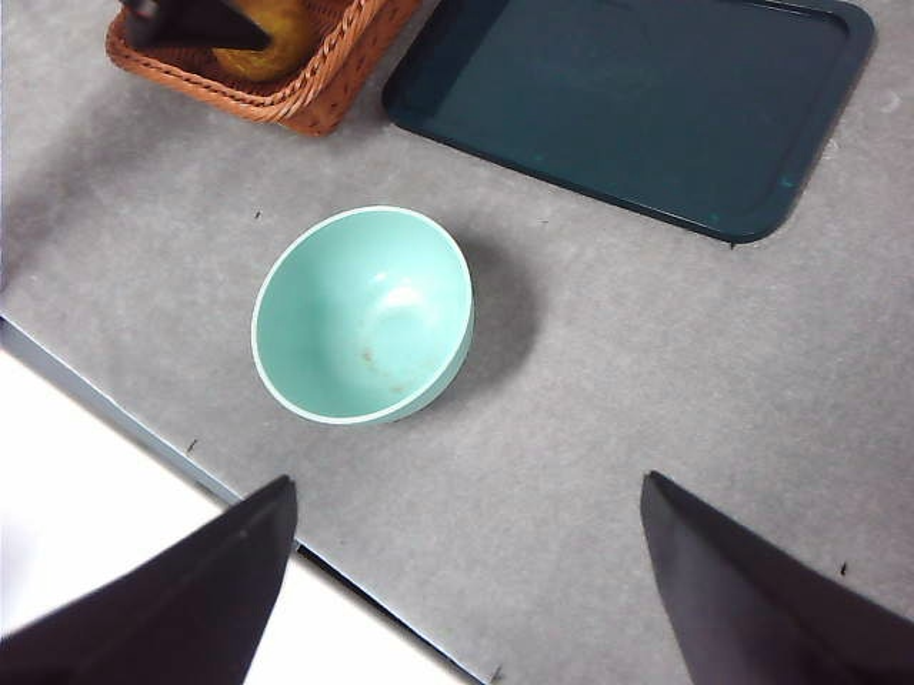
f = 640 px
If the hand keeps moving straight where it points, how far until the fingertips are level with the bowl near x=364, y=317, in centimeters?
Looks like 25.7 centimeters.
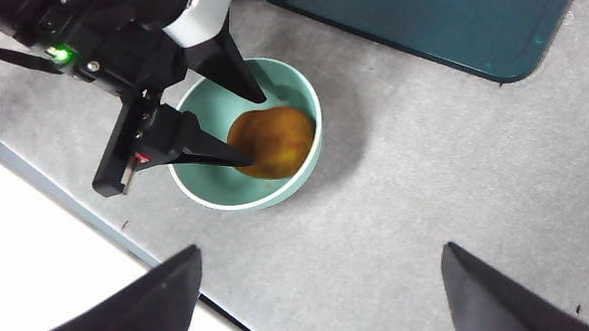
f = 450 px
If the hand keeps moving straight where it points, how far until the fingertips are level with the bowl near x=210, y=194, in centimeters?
Looks like 18.7 centimeters.
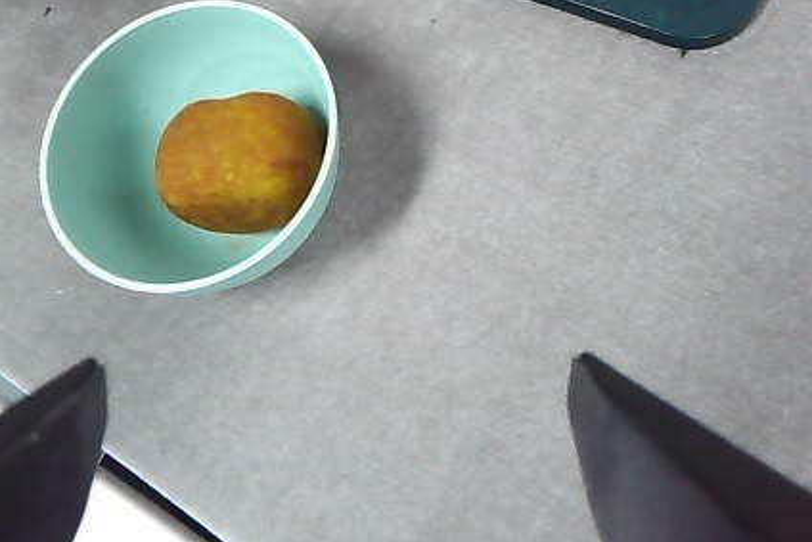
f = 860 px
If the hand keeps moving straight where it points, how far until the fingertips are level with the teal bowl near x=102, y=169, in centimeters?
Looks like 23.2 centimeters.
